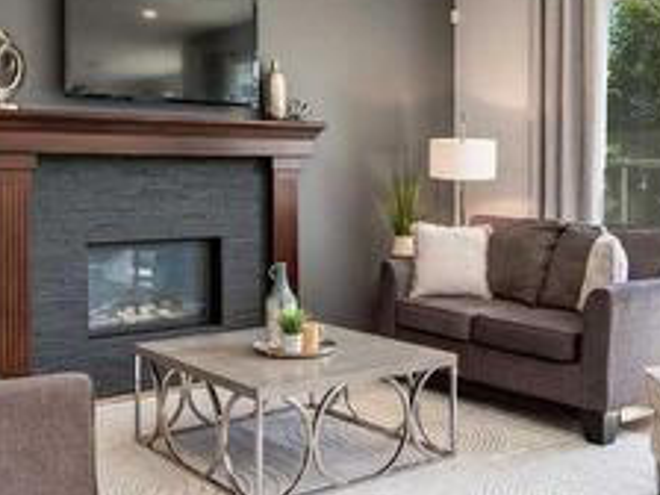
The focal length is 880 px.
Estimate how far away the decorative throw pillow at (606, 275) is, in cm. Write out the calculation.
Opposite edges: (598, 236), (581, 310)
Real size ~ 34.8 cm
Size in pixels = sqrt((598 - 581)**2 + (310 - 236)**2) = 76 px
Depth = focal length * real size / size in pixels = 880 * 34.8 / 76 = 402.9 cm
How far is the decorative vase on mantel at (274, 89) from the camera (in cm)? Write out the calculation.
Opposite edges: (274, 60), (274, 120)
Real size ~ 34.2 cm
Size in pixels = 120 - 60 = 60 px
Depth = focal length * real size / size in pixels = 880 * 34.2 / 60 = 501.6 cm
